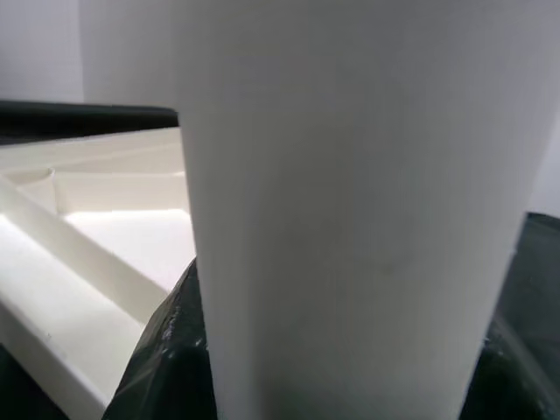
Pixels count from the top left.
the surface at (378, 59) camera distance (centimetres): 4
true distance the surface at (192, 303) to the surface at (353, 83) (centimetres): 5
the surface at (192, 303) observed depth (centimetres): 6
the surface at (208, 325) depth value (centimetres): 6
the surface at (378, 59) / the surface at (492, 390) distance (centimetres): 6
